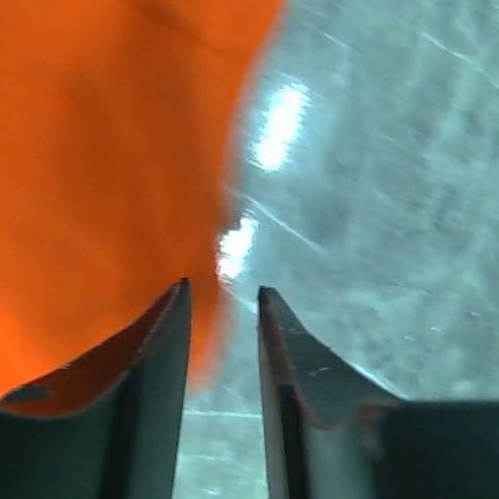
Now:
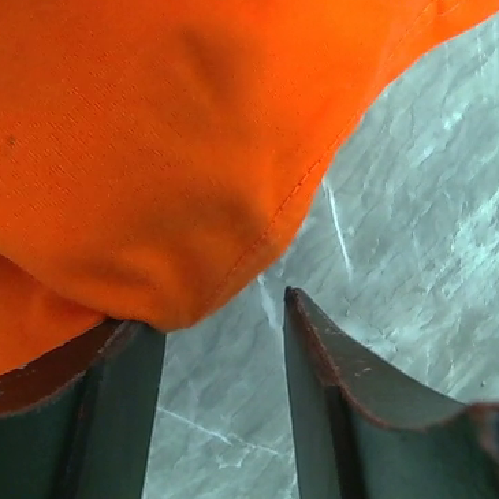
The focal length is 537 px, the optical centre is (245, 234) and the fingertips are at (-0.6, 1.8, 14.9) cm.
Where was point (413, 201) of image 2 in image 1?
[347, 163]
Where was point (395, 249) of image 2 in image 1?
[358, 210]
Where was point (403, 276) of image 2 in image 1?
[387, 228]
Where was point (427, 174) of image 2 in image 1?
[345, 133]
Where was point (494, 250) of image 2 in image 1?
[493, 156]
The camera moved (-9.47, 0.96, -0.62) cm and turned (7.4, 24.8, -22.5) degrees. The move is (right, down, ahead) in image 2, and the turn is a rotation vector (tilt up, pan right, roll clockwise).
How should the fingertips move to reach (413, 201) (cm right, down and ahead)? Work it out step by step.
Match in image 1: (347, 163)
Lens distortion: small
Without the rotation = (347, 163) rotated by (-7.4, -24.8, 22.5) degrees = (122, 230)
Disparity in x = 122 - 413 = -291 px
Pixels from centre = 122 - 245 = -123 px
Depth = (focal length · move right - pixels from centre · move ahead) / disparity = (537 · (-9.47) - (-123) · (-0.62)) / (-291) = (-5085.39 - 76.26) / (-291) = -5161.65 / (-291) = 17.7 cm
Right of the camera = (x - centre x) · depth / focal length = (413 - 245) · 17.7 / 537 = 5.5 cm
Down from the camera = (y - centre y) · depth / focal length = (201 - 234) · 17.7 / 537 = -1.1 cm
Offset = (right, down, depth) - fingertips = (5.5, -1.1, 17.7) - (-0.6, 1.8, 14.9) = (6.1, -2.9, 2.8) cm
Between the fingers? no
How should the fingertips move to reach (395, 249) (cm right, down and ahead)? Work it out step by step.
Match in image 1: (358, 210)
Lens distortion: small
Without the rotation = (358, 210) rotated by (-7.4, -24.8, 22.5) degrees = (114, 278)
Disparity in x = 114 - 395 = -281 px
Pixels from centre = 114 - 245 = -131 px
Depth = (focal length · move right - pixels from centre · move ahead) / disparity = (537 · (-9.47) - (-131) · (-0.62)) / (-281) = (-5085.39 - 81.22) / (-281) = -5166.61 / (-281) = 18.4 cm
Right of the camera = (x - centre x) · depth / focal length = (395 - 245) · 18.4 / 537 = 5.1 cm
Down from the camera = (y - centre y) · depth / focal length = (249 - 234) · 18.4 / 537 = 0.5 cm
Offset = (right, down, depth) - fingertips = (5.1, 0.5, 18.4) - (-0.6, 1.8, 14.9) = (5.7, -1.3, 3.5) cm
Between the fingers? no
